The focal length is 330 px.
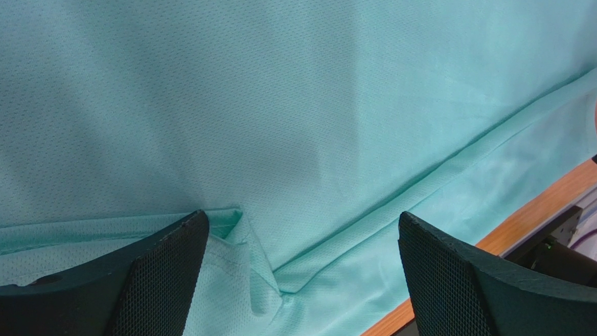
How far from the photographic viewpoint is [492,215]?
308 millimetres

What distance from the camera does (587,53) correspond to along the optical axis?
290mm

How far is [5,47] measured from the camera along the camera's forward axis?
3.88 inches

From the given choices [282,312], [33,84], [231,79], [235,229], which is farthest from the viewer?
[282,312]

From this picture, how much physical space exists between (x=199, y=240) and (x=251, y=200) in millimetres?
35

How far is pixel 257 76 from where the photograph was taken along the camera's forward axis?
0.14 metres

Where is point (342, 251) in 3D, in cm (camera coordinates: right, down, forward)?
(2.8, 5.2, 20.5)

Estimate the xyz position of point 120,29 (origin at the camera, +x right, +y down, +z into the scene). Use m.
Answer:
(-0.059, -0.046, 0.111)

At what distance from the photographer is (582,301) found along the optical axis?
0.05 m

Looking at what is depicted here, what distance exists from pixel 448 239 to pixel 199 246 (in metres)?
0.10

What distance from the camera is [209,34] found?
12.6 cm

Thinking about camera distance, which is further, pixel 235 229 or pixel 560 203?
pixel 560 203

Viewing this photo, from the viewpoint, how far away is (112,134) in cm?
12.1

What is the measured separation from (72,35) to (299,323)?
201 mm

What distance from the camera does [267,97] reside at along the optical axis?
0.15m

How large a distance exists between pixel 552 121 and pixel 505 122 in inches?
3.27

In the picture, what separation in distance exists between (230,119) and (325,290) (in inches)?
5.42

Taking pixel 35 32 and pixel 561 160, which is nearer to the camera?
pixel 35 32

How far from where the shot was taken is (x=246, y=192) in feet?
0.53

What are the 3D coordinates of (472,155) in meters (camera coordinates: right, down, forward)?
(0.130, -0.010, 0.246)

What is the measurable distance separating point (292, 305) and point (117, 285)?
151mm

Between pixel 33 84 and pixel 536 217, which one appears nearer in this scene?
pixel 33 84

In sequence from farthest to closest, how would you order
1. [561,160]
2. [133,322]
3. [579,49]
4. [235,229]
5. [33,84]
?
[561,160]
[579,49]
[235,229]
[33,84]
[133,322]
